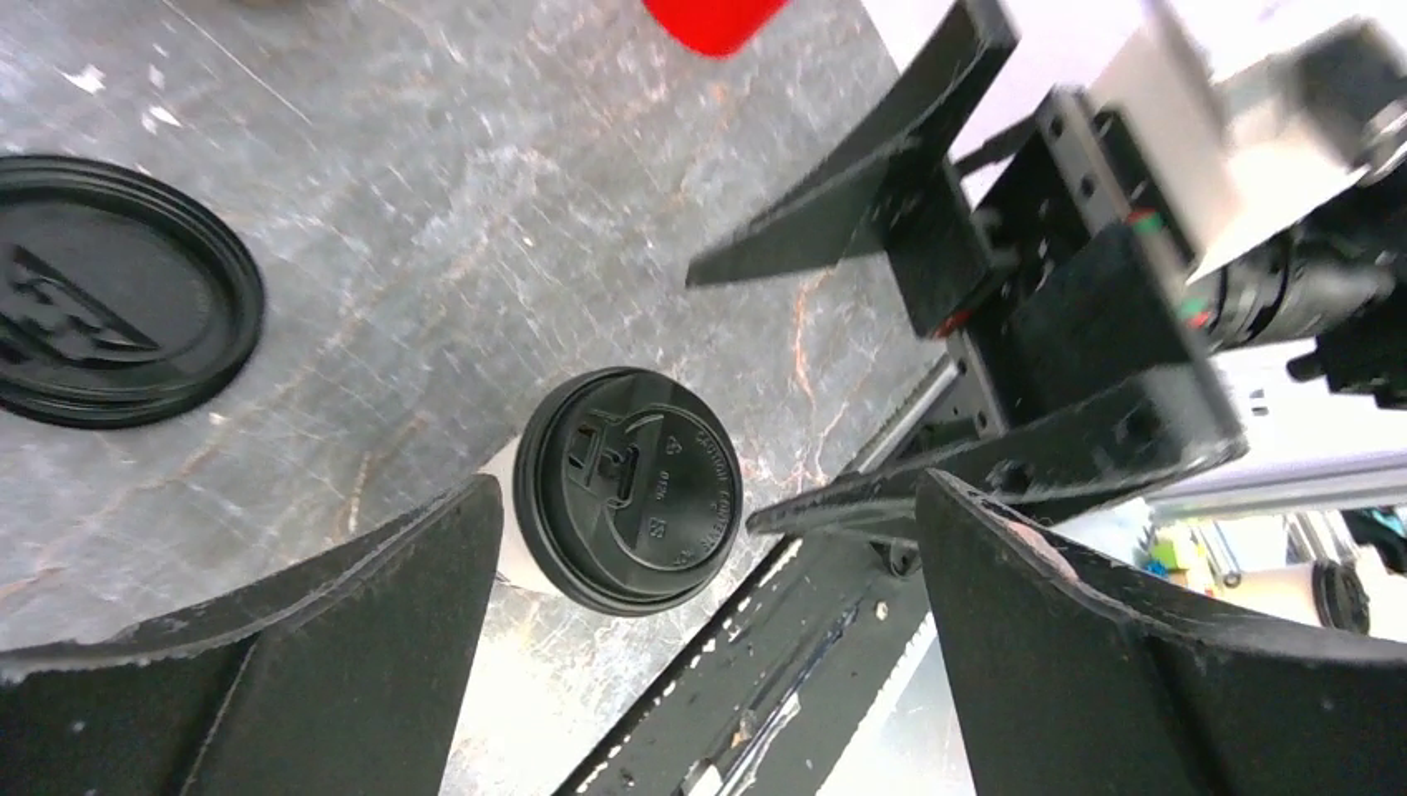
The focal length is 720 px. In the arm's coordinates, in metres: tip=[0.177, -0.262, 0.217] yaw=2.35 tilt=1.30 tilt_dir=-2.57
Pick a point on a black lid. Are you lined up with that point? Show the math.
Black lid: pixel (130, 274)
Going straight down, the gripper lands at: (415, 580)
Offset right in the image ~ -0.119 m
Offset up in the image ~ 0.095 m
Image right, in the arm's axes = (cos(yaw), sin(yaw)) = (cos(2.35), sin(2.35)) = (-0.703, 0.711)
Image up, in the arm's axes = (-sin(yaw), cos(yaw)) = (-0.711, -0.703)
Move = offset right * image right + offset up * image up = -0.119 * (-0.703, 0.711) + 0.095 * (-0.711, -0.703) = (0.016, -0.151) m
Goal = tip + move = (0.177, -0.262) + (0.016, -0.151) = (0.193, -0.413) m
Distance to move = sqrt(0.016**2 + (-0.151)**2) = 0.152 m
Lined up (within 0.02 m)? 0.152 >= 0.02, so no
